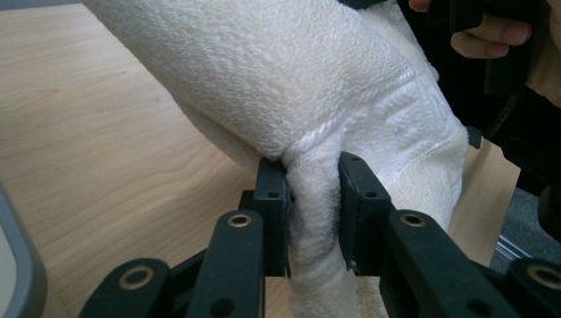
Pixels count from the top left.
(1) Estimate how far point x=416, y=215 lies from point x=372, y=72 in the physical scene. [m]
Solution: I'd say 0.062 m.
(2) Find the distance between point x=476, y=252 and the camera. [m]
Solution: It's roughly 0.259 m from the lens.
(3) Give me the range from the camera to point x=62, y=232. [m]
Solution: Roughly 0.200 m.
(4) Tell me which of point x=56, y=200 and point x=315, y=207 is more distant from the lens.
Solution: Point x=56, y=200 is further.
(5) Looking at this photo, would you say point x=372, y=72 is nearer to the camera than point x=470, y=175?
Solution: yes
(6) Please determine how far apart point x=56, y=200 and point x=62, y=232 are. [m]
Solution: 0.029 m or so.
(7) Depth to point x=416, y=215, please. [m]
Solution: Depth: 0.072 m.
